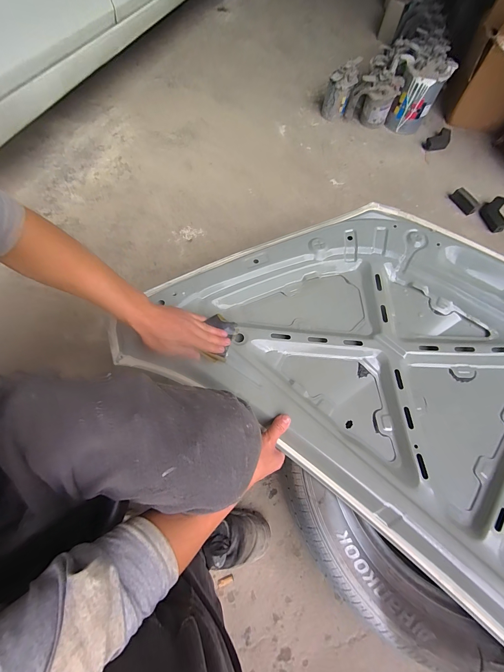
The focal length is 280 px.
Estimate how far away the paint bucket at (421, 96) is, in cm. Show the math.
Edges: (449, 58), (400, 133)
Actual span: about 37.1 cm
Span in the image = sqrt((449 - 400)^2 + (133 - 58)^2) = 90 px
Depth = focal length * actual span / span in the image = 280 * 37.1 / 90 = 115.4 cm
